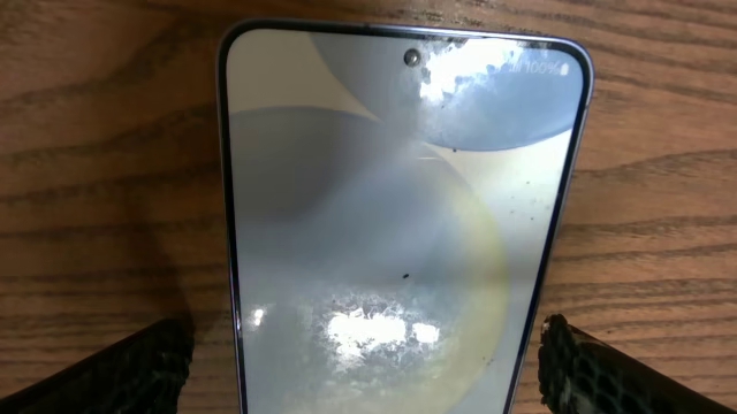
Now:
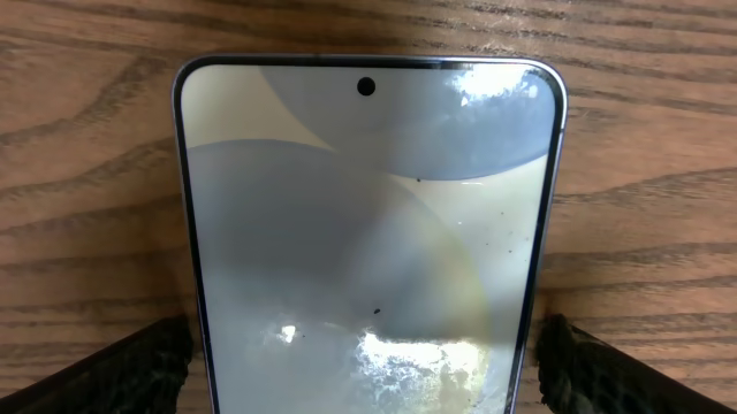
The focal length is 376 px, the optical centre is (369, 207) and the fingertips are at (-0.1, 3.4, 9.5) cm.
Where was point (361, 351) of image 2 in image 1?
[388, 315]
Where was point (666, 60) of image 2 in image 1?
[677, 49]
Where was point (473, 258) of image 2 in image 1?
[499, 224]
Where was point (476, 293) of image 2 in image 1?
[497, 259]
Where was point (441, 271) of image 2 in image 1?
[468, 238]
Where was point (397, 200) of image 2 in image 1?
[434, 169]
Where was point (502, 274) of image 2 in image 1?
[523, 239]
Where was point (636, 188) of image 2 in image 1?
[640, 165]
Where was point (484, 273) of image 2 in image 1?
[507, 238]
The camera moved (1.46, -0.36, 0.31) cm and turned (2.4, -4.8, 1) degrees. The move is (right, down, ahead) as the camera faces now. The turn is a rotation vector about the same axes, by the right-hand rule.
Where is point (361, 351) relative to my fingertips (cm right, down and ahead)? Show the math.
Match in image 1: (388, 315)
Lens distortion: small
With the camera's turn undone = (388, 315) rotated by (-2.4, 4.8, -1) degrees = (422, 333)
Shift in x = 422 - 361 = 61 px
Pixels from centre = 422 - 369 = 53 px
Depth = (focal length * move right - pixels from centre * move ahead) / shift = (376 * 1.46 - 53 * 0.31) / 61 = (548.96 - 16.43) / 61 = 532.53 / 61 = 8.7 cm
Right of the camera = (x - centre x) * depth / focal length = (361 - 369) * 8.7 / 376 = -0.2 cm
Down from the camera = (y - centre y) * depth / focal length = (351 - 207) * 8.7 / 376 = 3.3 cm
Offset = (right, down, depth) - fingertips = (-0.2, 3.3, 8.7) - (-0.1, 3.4, 9.5) = (-0.1, -0.1, -0.8) cm
Is that point where the fingertips would close? yes
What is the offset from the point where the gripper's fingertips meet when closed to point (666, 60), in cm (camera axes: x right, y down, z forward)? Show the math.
Match in image 1: (677, 49)
Lens distortion: small
With the camera's turn undone = (677, 49) rotated by (-2.4, 4.8, -1) degrees = (724, 50)
Shift in x = 724 - 666 = 58 px
Pixels from centre = 724 - 369 = 355 px
Depth = (focal length * move right - pixels from centre * move ahead) / shift = (376 * 1.46 - 355 * 0.31) / 58 = (548.96 - 110.05) / 58 = 438.91 / 58 = 7.6 cm
Right of the camera = (x - centre x) * depth / focal length = (666 - 369) * 7.6 / 376 = 6.0 cm
Down from the camera = (y - centre y) * depth / focal length = (60 - 207) * 7.6 / 376 = -3.0 cm
Offset = (right, down, depth) - fingertips = (6.0, -3.0, 7.6) - (-0.1, 3.4, 9.5) = (6.1, -6.4, -1.9) cm
Is that point where the fingertips would close? no
